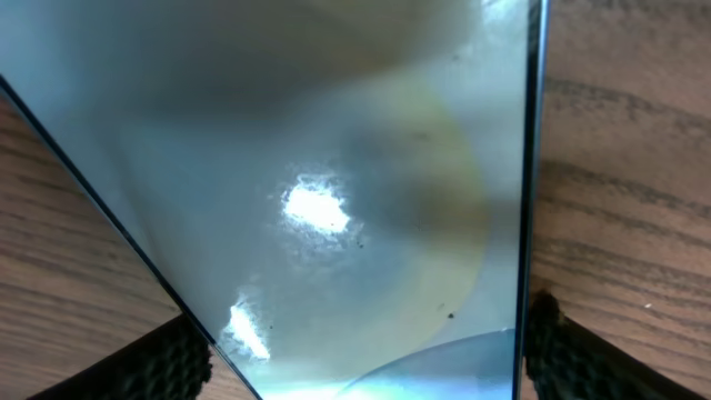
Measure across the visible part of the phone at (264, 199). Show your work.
True size ≈ 8.8 cm
Opposite edges: (92, 199), (532, 199)
Size in the image = 532 − 92 = 440 px
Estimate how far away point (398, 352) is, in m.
0.092
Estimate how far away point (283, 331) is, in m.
0.089
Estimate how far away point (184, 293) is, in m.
0.085
